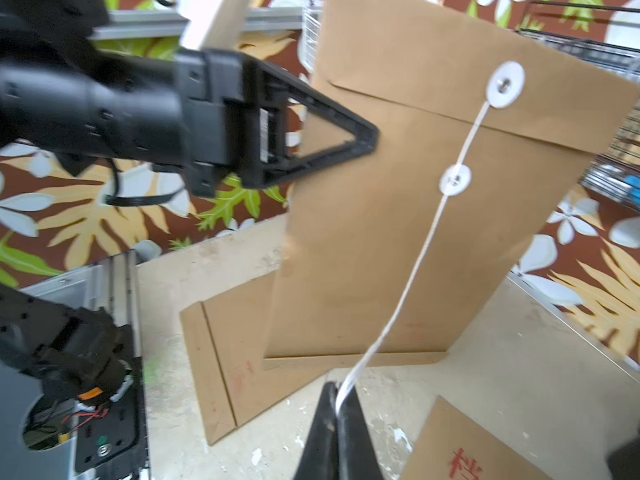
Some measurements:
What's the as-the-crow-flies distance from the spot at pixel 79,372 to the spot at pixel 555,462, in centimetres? 63.3 centimetres.
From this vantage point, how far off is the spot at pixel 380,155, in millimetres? 186 millimetres.
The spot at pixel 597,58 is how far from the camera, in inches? 14.8 inches.
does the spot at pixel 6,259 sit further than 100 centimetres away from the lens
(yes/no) No.
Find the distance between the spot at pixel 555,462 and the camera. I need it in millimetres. 368 millimetres.
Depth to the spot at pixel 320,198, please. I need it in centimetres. 20.1 centimetres.
